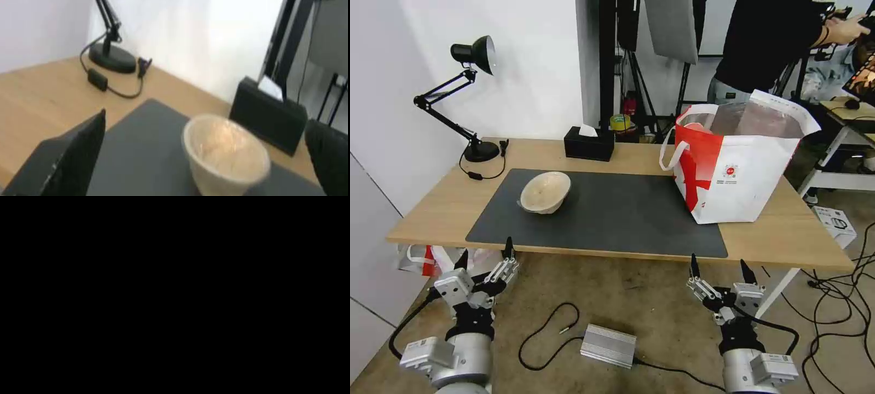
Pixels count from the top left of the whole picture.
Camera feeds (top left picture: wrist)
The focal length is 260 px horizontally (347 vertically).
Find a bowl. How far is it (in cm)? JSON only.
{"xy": [225, 158], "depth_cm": 50.8}
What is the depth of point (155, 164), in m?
0.47
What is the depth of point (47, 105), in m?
0.51
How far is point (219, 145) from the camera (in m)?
0.52
